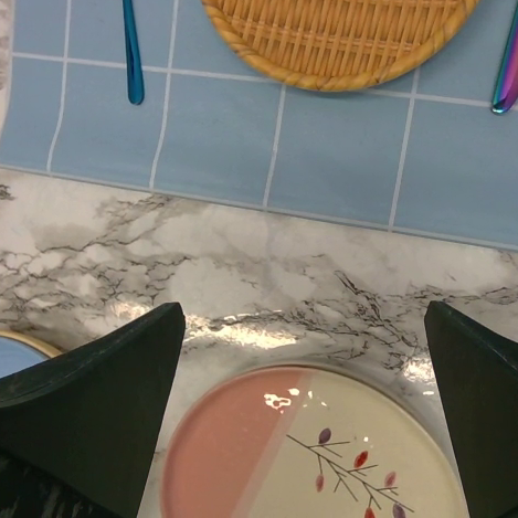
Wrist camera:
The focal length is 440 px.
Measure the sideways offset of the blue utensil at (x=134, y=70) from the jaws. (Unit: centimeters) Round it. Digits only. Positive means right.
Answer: -12
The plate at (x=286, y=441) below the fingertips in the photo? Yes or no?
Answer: Yes.
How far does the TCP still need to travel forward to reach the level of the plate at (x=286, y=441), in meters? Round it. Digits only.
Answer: 0.01
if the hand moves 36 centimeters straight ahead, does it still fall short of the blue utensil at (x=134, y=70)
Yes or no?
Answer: No.
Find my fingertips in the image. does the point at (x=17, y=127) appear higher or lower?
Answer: Higher.
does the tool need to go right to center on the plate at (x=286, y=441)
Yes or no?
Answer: No.
